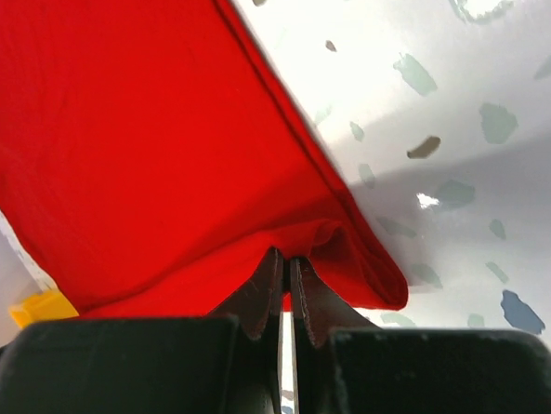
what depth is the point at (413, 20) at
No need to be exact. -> Roughly 120 millimetres from the viewpoint.
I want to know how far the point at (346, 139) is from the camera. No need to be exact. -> Looks like 157 millimetres.
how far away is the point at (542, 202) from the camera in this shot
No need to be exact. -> 120 millimetres.
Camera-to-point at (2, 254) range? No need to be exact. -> Roughly 780 millimetres.
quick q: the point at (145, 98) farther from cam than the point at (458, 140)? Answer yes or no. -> yes
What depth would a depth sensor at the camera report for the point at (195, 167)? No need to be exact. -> The depth is 228 millimetres.
